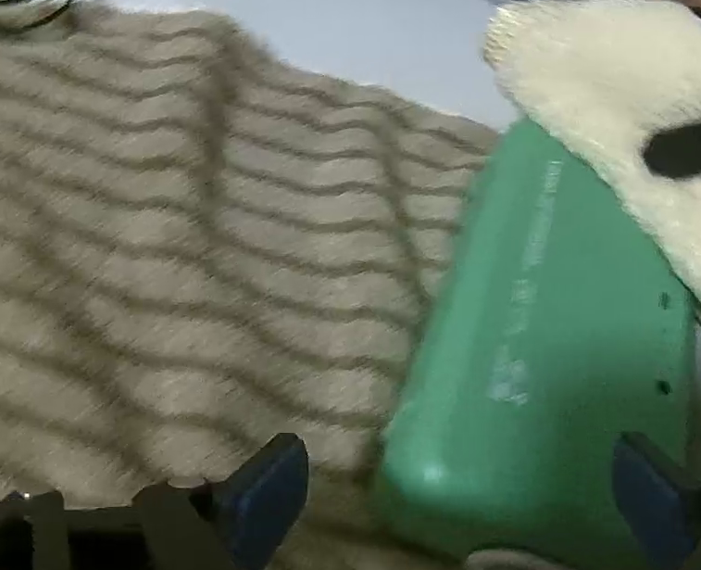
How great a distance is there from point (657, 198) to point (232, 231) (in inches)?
5.84

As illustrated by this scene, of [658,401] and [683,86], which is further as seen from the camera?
[683,86]

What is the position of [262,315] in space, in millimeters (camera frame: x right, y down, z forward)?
(-29, 10, 224)

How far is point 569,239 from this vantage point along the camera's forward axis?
0.702ft

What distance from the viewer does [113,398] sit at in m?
0.20

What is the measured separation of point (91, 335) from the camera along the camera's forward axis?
20.4cm

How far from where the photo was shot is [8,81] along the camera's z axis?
0.835ft

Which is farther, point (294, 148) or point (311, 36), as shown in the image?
point (311, 36)

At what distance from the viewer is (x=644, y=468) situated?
11.7 centimetres

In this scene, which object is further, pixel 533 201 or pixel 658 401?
pixel 533 201

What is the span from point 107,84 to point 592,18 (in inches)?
7.52

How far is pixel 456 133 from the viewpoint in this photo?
11.72 inches

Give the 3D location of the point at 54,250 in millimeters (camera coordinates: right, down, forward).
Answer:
(-100, -11, 218)

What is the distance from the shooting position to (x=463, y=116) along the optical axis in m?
0.32

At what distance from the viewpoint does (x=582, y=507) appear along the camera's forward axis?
0.16 metres

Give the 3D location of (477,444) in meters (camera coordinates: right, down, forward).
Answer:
(0.031, 0.040, 0.166)

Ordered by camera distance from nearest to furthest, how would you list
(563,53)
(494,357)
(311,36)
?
(494,357) → (563,53) → (311,36)

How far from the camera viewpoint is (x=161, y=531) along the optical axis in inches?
3.45

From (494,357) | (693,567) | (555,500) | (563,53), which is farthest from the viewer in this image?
(563,53)

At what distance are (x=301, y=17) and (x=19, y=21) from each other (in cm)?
14.0

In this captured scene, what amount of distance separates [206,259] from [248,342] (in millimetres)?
33

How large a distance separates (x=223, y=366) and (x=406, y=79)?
0.18m

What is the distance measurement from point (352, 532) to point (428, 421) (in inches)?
1.79
